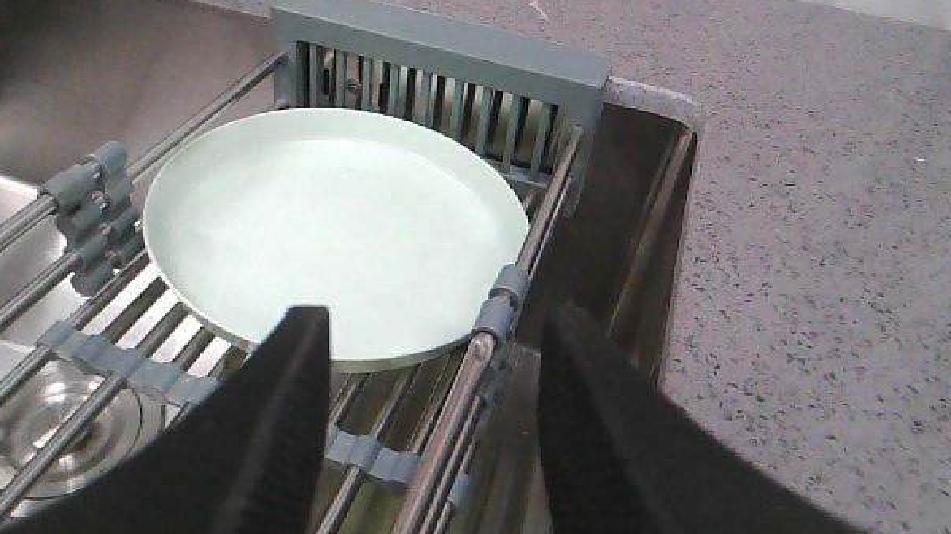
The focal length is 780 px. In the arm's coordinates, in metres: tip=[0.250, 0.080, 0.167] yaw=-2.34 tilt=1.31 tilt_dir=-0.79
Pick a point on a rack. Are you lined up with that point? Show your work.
Rack: pixel (426, 80)
Spot straight below the gripper: below the picture
Error right in the picture ≈ 0.004 m
Error up in the picture ≈ 0.309 m
Picture right, in the arm's axes = (cos(yaw), sin(yaw)) = (cos(-2.34), sin(-2.34)) = (-0.696, -0.718)
Picture up, in the arm's axes = (-sin(yaw), cos(yaw)) = (0.718, -0.696)
Move = error right × picture right + error up × picture up = 0.004 × (-0.696, -0.718) + 0.309 × (0.718, -0.696) = (0.219, -0.218) m
Target = tip + move = (0.250, 0.080) + (0.219, -0.218) = (0.469, -0.138) m
Length of the move = √(0.219² + (-0.218)²) = 0.309 m
Lined up (within 0.02 m)? 0.309 ≥ 0.02, so no
